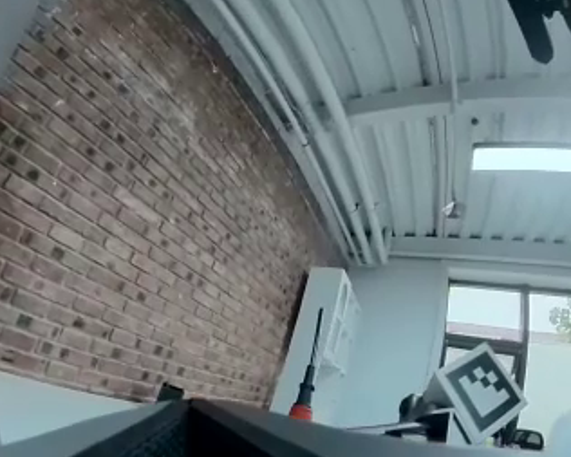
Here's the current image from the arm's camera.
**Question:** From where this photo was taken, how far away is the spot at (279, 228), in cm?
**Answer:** approximately 190.0 centimetres

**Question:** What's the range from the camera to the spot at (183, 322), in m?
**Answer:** approximately 1.098 metres

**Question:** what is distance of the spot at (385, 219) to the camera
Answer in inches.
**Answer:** approximately 125.5 inches

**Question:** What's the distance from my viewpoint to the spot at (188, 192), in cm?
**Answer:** approximately 116.3 centimetres

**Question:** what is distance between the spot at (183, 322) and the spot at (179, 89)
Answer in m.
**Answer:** approximately 1.067 metres

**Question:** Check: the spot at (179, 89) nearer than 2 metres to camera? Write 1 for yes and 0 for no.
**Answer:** 1

